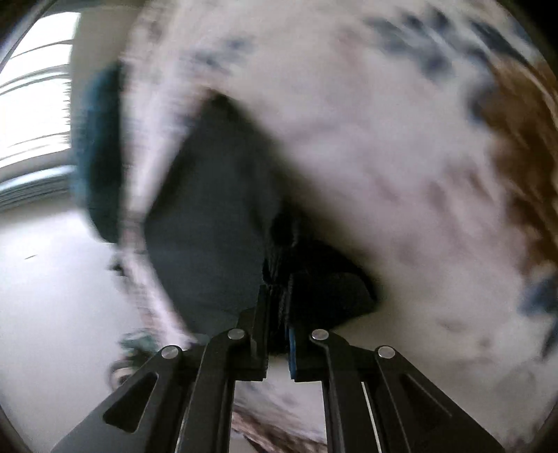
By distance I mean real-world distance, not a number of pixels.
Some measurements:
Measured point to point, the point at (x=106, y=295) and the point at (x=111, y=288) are 9.8 cm apart.
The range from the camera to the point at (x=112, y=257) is 179.9 cm.
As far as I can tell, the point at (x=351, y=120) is 7.5 cm from the camera.
